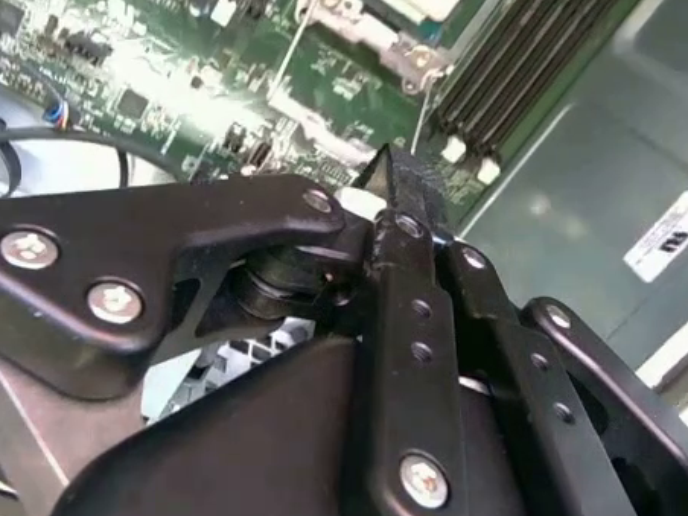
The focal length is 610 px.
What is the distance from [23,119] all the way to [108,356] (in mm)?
252

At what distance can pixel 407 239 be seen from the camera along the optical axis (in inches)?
5.00

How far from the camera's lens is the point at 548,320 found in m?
0.120

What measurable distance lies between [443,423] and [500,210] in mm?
222

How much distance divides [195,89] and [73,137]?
57mm

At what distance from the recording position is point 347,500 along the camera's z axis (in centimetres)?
6.6

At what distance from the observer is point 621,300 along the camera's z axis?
19.5 cm

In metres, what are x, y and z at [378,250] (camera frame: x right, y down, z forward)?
(0.007, -0.002, 0.115)

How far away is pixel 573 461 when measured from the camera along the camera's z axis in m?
0.079

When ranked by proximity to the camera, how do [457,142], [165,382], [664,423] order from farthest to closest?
1. [457,142]
2. [165,382]
3. [664,423]

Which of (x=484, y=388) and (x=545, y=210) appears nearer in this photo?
(x=484, y=388)

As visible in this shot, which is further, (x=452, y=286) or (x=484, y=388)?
(x=452, y=286)

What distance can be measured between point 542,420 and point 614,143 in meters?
0.182

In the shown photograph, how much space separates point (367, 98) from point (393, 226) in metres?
0.158

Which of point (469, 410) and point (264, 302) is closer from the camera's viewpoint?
point (469, 410)

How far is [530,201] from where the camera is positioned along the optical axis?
26.6 cm

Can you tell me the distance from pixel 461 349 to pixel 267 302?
0.037 meters

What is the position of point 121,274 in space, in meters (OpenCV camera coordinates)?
(-0.028, 0.002, 0.076)

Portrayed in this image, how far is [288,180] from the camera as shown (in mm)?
118

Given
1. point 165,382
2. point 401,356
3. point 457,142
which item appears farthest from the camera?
point 457,142

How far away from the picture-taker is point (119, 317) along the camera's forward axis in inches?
2.79

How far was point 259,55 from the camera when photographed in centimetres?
25.9

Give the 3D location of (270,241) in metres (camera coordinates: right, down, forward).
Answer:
(-0.013, -0.003, 0.106)
